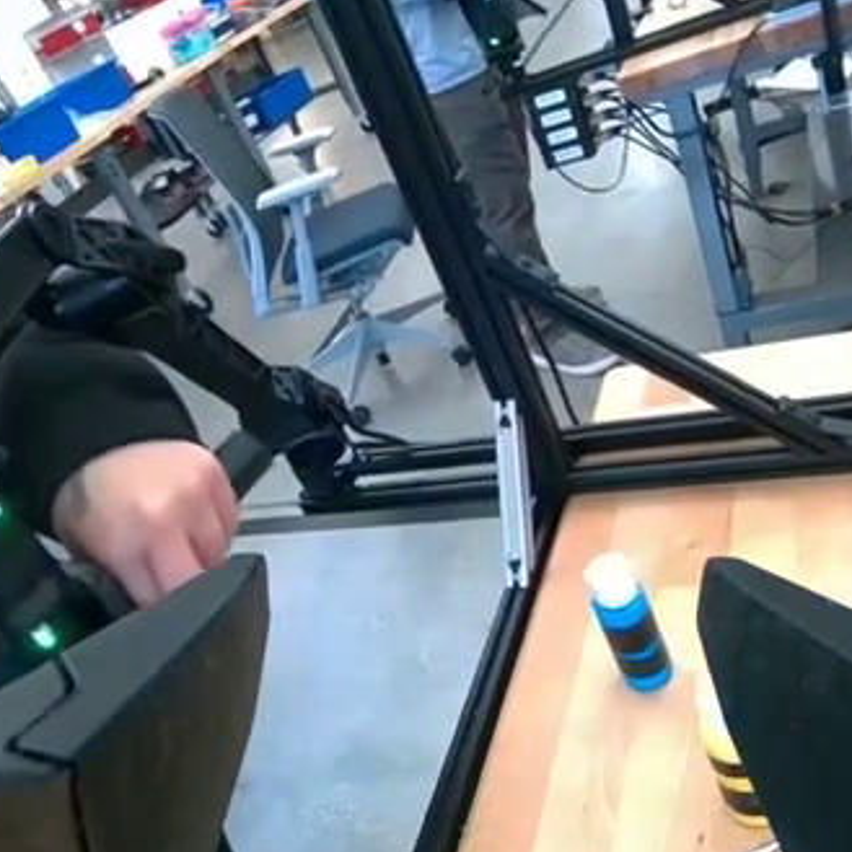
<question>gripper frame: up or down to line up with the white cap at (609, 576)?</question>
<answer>down</answer>
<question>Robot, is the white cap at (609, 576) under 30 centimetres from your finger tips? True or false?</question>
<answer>false</answer>
